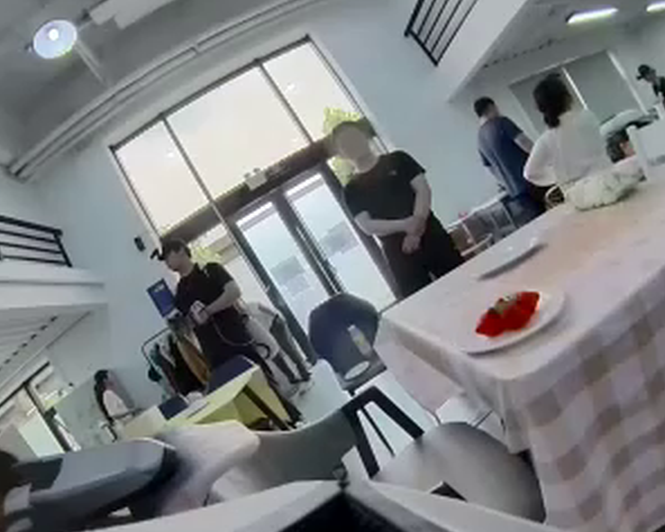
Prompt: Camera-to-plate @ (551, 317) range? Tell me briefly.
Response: The plate @ (551, 317) is at a depth of 0.33 meters.

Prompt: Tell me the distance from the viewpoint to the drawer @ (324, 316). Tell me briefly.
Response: I can't tell, because I don't see any drawer.

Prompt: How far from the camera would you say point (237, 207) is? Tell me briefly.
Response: The distance from the camera to point (237, 207) is 4.66 meters.

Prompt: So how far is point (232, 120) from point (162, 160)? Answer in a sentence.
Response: In the real scene, point (232, 120) and point (162, 160) are separated by 1.17 meters, point to point.

